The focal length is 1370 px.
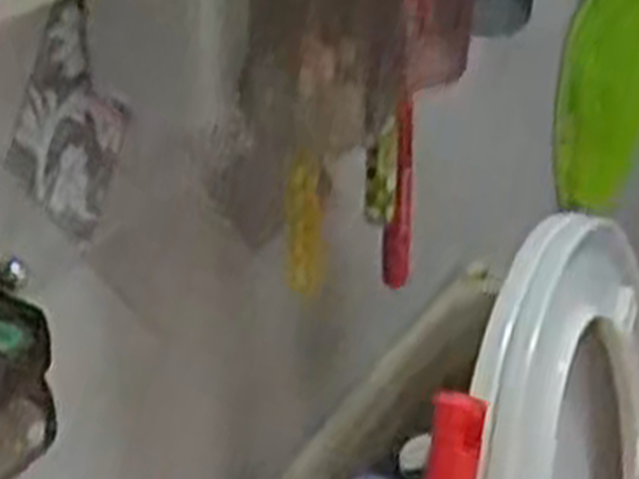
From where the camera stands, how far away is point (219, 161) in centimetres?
72.6

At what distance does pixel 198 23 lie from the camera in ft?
2.060

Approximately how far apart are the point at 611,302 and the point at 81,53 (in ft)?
1.729

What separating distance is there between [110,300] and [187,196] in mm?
73

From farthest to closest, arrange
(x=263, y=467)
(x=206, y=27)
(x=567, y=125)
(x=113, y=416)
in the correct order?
(x=567, y=125) → (x=263, y=467) → (x=113, y=416) → (x=206, y=27)

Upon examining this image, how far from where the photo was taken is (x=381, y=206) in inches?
28.82

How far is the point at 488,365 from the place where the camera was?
3.167 ft

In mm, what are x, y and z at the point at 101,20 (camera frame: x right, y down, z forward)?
(-102, -102, 635)

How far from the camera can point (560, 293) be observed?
97.0 centimetres

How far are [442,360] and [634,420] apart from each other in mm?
162

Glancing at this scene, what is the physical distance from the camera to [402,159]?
702mm

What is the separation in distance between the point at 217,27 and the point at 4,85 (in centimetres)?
10.2

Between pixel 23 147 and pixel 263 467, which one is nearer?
pixel 23 147

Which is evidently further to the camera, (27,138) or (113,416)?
(113,416)

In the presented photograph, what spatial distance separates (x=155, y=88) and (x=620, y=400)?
0.552 m

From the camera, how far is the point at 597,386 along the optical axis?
1.026m

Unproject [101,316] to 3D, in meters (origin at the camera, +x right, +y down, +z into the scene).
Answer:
(-0.122, 0.043, 0.756)

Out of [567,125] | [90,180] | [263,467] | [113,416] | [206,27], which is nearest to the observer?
[206,27]

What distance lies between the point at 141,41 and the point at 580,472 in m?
0.603

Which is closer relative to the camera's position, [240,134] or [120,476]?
[240,134]

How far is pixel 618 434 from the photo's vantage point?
1.092 meters

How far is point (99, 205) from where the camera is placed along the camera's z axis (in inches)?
27.93

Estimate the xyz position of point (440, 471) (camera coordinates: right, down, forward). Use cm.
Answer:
(6.3, 12.1, 71.9)
